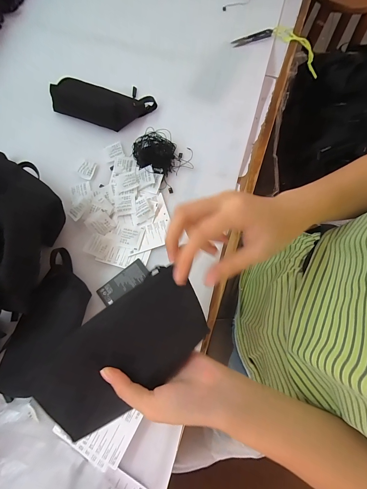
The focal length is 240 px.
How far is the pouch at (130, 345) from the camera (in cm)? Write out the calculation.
Endpoints: (47, 413), (197, 297)
Physical span ≈ 19.3 cm
Apparent span = √((197 - 47)² + (413 - 297)²) = 190 px
Depth = focal length × physical span / apparent span = 240 × 19.3 / 190 = 24.4 cm
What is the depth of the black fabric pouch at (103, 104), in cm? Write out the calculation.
Endpoints: (49, 90), (157, 106)
Physical span ≈ 22.4 cm
Apparent span = √((157 - 49)² + (106 - 90)²) = 109 px
Depth = focal length × physical span / apparent span = 240 × 22.4 / 109 = 49.3 cm
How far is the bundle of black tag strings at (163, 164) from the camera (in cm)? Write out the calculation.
Endpoints: (146, 130), (193, 169)
Physical span ≈ 11.5 cm
Apparent span = √((193 - 146)² + (169 - 130)²) = 61 px
Depth = focal length × physical span / apparent span = 240 × 11.5 / 61 = 45.2 cm
